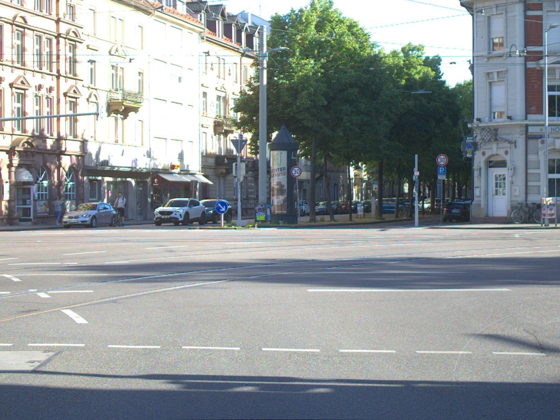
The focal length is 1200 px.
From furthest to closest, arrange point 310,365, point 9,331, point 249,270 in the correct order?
point 249,270 > point 9,331 > point 310,365

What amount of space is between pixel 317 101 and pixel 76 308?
52232 mm

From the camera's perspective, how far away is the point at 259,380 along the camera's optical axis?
30.1ft

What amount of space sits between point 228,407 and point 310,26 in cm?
6168

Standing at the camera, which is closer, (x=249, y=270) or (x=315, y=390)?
(x=315, y=390)

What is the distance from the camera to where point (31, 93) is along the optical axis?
6927 cm

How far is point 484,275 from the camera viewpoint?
20.0 metres

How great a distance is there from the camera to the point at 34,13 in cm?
6865

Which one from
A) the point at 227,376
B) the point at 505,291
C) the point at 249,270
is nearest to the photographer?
the point at 227,376

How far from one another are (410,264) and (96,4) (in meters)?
57.8

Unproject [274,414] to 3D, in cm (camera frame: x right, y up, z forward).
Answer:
(-3, -135, 799)

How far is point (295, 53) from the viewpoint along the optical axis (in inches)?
2755

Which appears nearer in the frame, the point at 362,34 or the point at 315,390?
the point at 315,390

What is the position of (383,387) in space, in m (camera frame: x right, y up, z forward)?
(0.78, -1.33, 9.06)

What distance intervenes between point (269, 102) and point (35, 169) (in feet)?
45.6

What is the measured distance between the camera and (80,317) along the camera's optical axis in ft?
43.6

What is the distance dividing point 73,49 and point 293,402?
67353mm

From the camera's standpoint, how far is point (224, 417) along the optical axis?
7.90m

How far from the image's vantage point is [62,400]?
828 centimetres

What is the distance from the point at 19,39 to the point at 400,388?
201 feet

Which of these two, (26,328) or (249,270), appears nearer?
(26,328)

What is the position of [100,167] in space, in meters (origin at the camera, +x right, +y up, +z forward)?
(-11.52, 2.74, 76.67)

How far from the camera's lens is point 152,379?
30.1 feet
